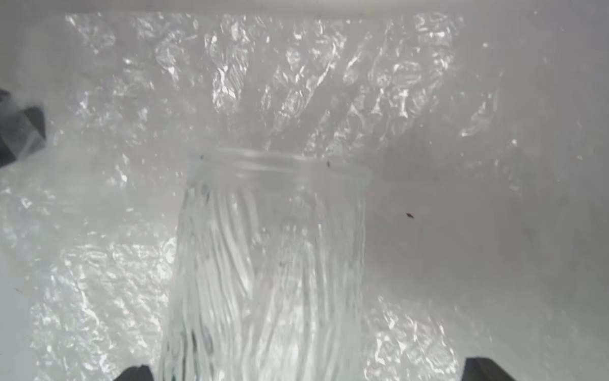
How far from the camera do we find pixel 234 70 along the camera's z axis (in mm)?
154

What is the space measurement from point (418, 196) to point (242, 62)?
0.096 metres

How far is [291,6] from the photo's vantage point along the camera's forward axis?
152 millimetres

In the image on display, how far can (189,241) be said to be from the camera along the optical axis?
6.23 inches

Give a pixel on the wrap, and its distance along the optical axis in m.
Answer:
(274, 80), 0.153 m

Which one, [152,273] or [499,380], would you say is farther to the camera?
[152,273]

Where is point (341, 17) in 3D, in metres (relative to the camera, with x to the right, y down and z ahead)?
(0.016, -0.071, 0.152)

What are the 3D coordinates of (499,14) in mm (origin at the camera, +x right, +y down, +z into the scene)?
(80, -69, 149)

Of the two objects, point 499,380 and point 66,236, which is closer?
point 499,380

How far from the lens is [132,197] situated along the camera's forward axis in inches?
6.33

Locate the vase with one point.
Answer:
(269, 293)

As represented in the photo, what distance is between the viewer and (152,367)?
164 mm

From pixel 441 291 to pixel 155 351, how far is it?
0.451 feet

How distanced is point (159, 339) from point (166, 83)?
0.116 metres

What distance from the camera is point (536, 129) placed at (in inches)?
5.93

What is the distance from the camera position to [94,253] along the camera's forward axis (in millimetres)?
164

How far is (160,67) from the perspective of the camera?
15.6cm

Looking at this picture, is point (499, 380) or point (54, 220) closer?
point (499, 380)
